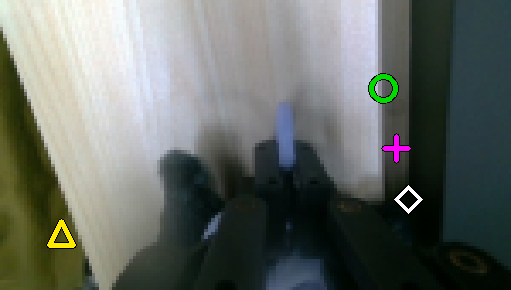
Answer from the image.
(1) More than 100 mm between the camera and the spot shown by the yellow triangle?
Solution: yes
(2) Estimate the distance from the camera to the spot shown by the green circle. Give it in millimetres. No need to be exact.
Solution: around 94 mm
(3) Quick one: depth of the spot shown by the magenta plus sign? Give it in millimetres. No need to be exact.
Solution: around 100 mm
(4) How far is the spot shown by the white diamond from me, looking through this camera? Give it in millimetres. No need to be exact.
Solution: around 94 mm
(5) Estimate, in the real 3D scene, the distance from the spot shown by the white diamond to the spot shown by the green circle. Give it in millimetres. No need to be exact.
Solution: around 40 mm
